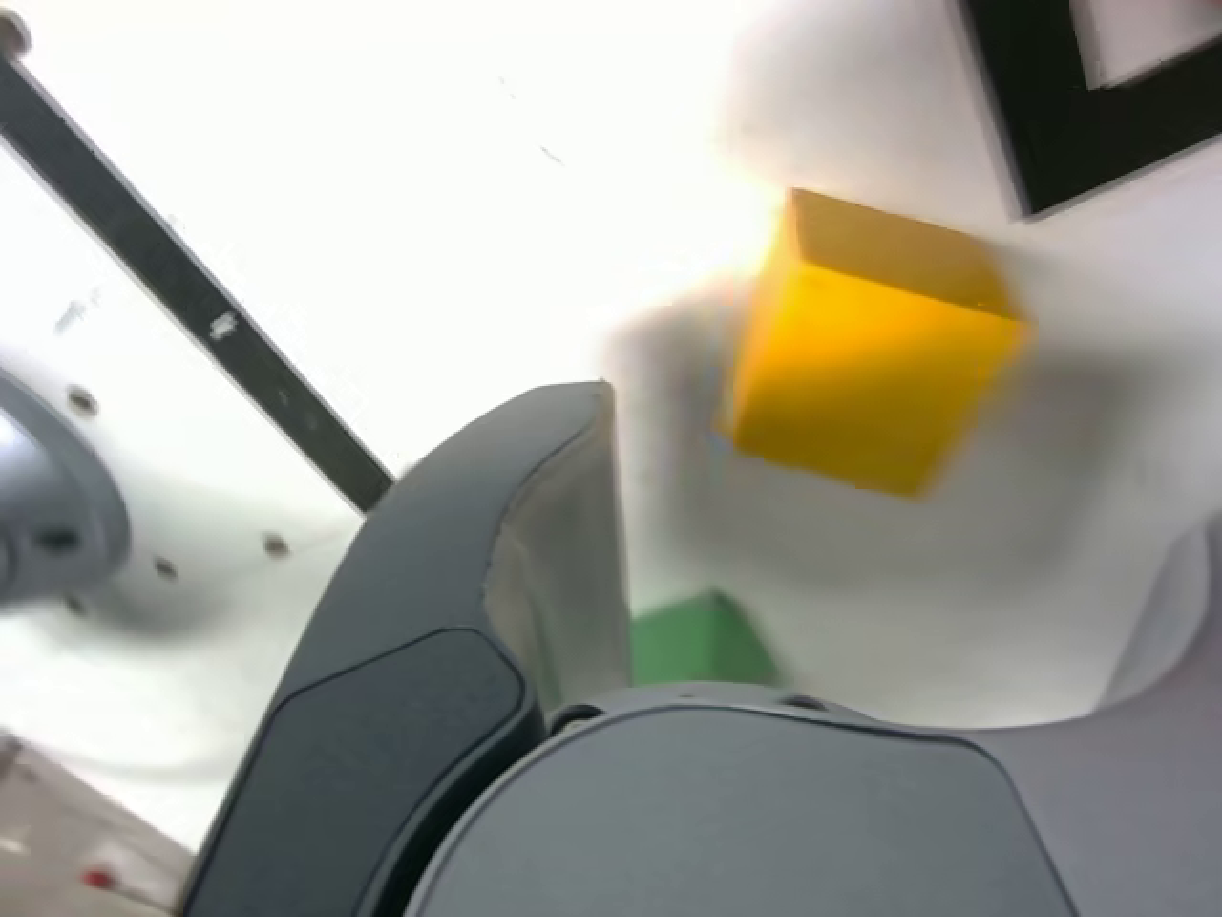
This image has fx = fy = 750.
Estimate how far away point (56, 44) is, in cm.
15.9
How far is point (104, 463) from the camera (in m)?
0.234
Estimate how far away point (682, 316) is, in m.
0.173
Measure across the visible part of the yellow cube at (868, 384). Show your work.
Real span ≈ 5.5 cm
Opposite edges: (841, 480), (916, 219)
Apparent span = √((916 − 841)² + (480 − 219)²) = 272 px
